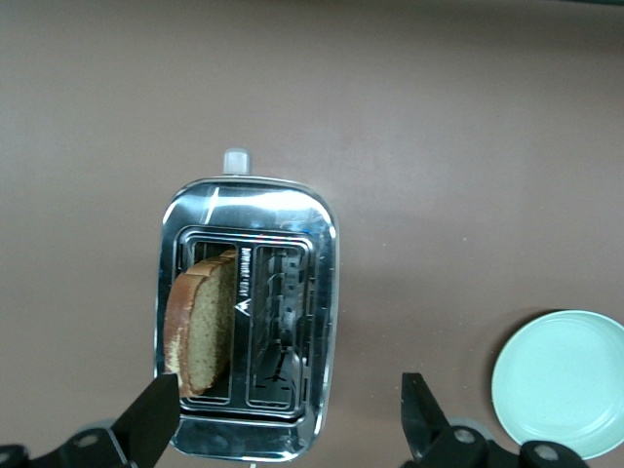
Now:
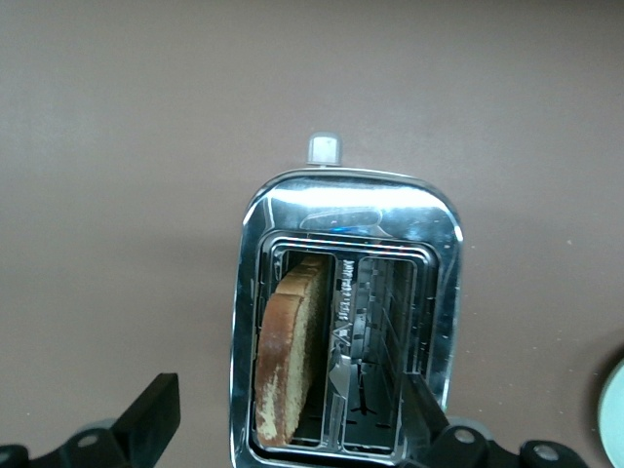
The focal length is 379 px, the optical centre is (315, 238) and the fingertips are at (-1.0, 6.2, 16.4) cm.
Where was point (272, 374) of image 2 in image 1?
[175, 334]
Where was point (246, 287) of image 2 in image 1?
[166, 271]
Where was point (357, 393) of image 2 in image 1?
[274, 367]
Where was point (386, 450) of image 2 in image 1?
[284, 405]
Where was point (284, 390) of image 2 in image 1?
[186, 346]
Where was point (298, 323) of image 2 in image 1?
[202, 296]
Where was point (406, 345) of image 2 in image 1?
[296, 317]
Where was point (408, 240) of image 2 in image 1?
[291, 231]
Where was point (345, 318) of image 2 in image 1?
[245, 295]
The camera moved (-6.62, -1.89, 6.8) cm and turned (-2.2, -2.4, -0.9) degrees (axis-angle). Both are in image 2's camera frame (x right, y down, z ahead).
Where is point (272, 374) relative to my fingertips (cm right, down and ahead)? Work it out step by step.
Match in image 1: (175, 334)
Lens distortion: small
Corrected for the turn = (175, 334) rotated by (2.2, 2.4, 0.9) degrees = (193, 315)
Shift in x = 193 − 272 = -79 px
Pixels from centre = 193 − 315 = -122 px
Depth = (focal length × move right − pixels from centre × move ahead) ÷ shift = (379 × (-6.62) − (-122) × 6.8) ÷ (-79) = (-2508.98 − (-829.6)) ÷ (-79) = -1679.38 ÷ (-79) = 21.3 cm
Right of the camera = (x − centre x) × depth ÷ focal length = (272 − 315) × 21.3 ÷ 379 = -2.4 cm
Down from the camera = (y − centre y) × depth ÷ focal length = (374 − 238) × 21.3 ÷ 379 = 7.6 cm
From the fingertips = (right, down, depth) − fingertips = (-2.4, 7.6, 21.3) − (-1.0, 6.2, 16.4) = (-1.4, 1.4, 4.9) cm
Between the fingers? no
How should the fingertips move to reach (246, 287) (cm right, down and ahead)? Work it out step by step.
Match in image 1: (166, 271)
Lens distortion: small
Corrected for the turn = (166, 271) rotated by (2.2, 2.4, 0.9) degrees = (184, 254)
Shift in x = 184 − 246 = -62 px
Pixels from centre = 184 − 315 = -131 px
Depth = (focal length × move right − pixels from centre × move ahead) ÷ shift = (379 × (-6.62) − (-131) × 6.8) ÷ (-62) = (-2508.98 − (-890.8)) ÷ (-62) = -1618.18 ÷ (-62) = 26.1 cm
Right of the camera = (x − centre x) × depth ÷ focal length = (246 − 315) × 26.1 ÷ 379 = -4.8 cm
Down from the camera = (y − centre y) × depth ÷ focal length = (287 − 238) × 26.1 ÷ 379 = 3.4 cm
From the fingertips = (right, down, depth) − fingertips = (-4.8, 3.4, 26.1) − (-1.0, 6.2, 16.4) = (-3.8, -2.8, 9.7) cm
Between the fingers? no
